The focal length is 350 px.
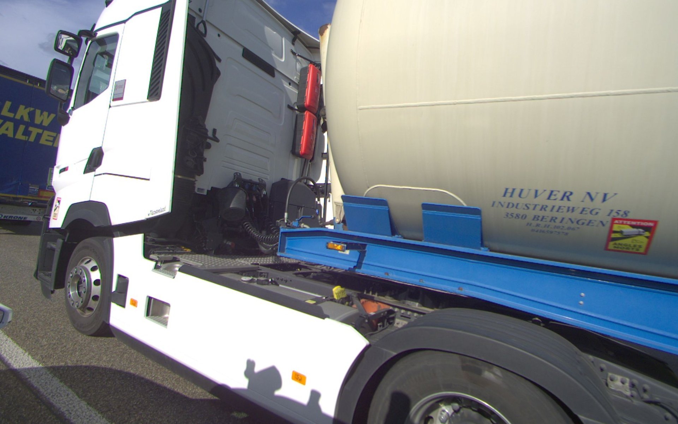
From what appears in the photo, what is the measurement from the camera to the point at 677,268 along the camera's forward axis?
67.2 inches

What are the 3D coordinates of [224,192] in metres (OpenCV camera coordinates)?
(-1.25, -0.30, 3.72)

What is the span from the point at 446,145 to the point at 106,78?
135 inches

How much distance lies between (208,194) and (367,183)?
6.94 ft

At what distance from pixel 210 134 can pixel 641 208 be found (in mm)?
3322

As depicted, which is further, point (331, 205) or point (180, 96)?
point (331, 205)

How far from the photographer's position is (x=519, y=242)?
6.65 ft

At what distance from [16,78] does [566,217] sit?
11.9 meters

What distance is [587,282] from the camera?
73.1 inches

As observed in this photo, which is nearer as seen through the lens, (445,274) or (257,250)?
(445,274)

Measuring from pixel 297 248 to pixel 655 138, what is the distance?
2242 mm

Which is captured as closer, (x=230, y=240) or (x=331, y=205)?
(x=230, y=240)

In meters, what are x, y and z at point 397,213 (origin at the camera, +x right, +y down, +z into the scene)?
(0.37, -0.05, 2.28)

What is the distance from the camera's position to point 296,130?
4741 millimetres

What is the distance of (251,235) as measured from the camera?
4.63m

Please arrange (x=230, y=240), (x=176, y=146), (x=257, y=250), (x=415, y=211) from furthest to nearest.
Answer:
1. (x=257, y=250)
2. (x=230, y=240)
3. (x=176, y=146)
4. (x=415, y=211)

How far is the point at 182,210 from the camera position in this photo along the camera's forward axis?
3161mm

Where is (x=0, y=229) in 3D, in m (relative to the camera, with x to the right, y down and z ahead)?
(-9.56, 0.23, 9.78)

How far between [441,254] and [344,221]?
3.03ft

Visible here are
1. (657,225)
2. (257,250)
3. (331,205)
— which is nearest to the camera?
(657,225)

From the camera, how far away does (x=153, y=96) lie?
311 centimetres

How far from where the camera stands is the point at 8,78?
8.56 meters

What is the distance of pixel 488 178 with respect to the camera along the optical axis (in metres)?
1.84
